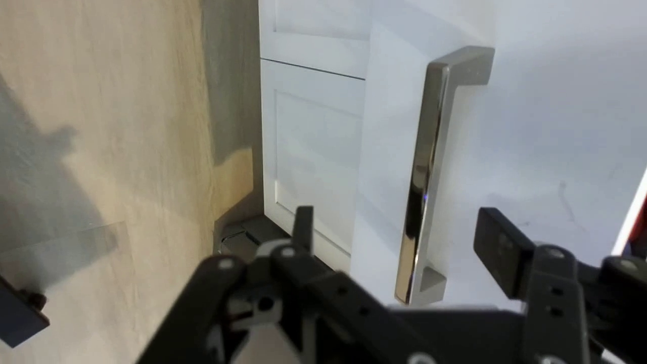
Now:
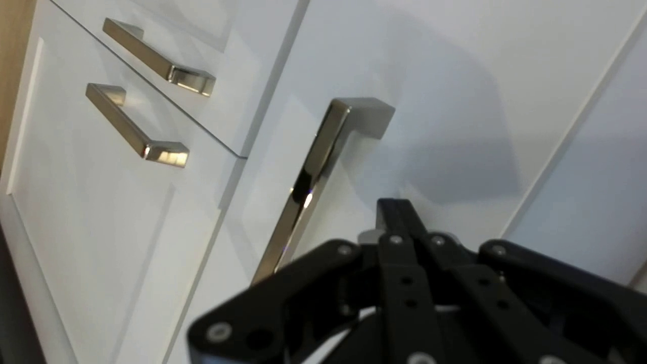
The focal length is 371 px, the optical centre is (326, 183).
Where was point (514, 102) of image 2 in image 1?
out of view
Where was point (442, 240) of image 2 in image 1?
on the gripper
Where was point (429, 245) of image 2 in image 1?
on the gripper
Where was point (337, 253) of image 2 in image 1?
on the gripper
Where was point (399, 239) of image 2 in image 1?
on the gripper
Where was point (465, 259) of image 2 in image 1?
on the gripper
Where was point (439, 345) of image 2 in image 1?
on the gripper
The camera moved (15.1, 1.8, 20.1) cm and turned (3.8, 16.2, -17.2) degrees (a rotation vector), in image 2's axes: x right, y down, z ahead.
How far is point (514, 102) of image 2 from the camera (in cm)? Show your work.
Same point in image 1: out of view, so can't triangulate
Depth ≈ 15.1 cm
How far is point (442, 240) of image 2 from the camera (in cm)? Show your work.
Same point in image 1: it moves with the camera, so can't triangulate
Depth ≈ 12.6 cm
